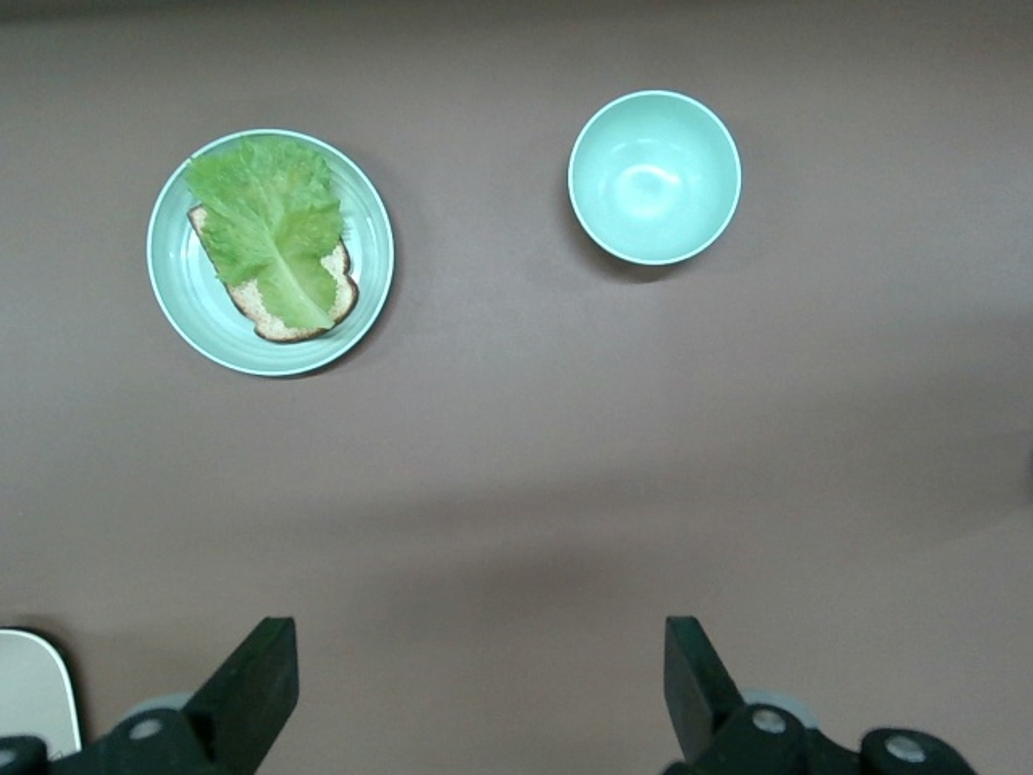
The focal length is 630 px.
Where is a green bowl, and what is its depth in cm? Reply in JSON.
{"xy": [654, 176], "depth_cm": 52.3}
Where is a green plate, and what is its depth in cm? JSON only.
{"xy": [196, 302], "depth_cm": 51.8}
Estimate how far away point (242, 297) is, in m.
0.511
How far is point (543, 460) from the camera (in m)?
0.546
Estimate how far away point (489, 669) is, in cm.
55.4
